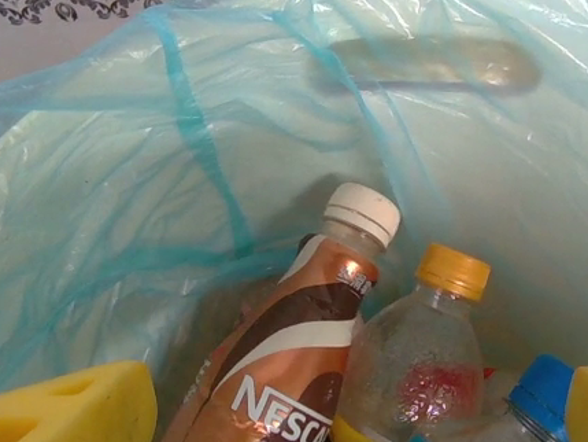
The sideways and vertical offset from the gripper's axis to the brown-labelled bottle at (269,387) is 3.2 centimeters left and 7.3 centimeters down.
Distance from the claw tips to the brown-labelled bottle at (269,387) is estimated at 10.7 centimeters.
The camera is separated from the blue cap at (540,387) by 18.4 centimeters.
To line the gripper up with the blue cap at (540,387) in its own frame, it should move 6.2 centimeters right and 6.9 centimeters down.
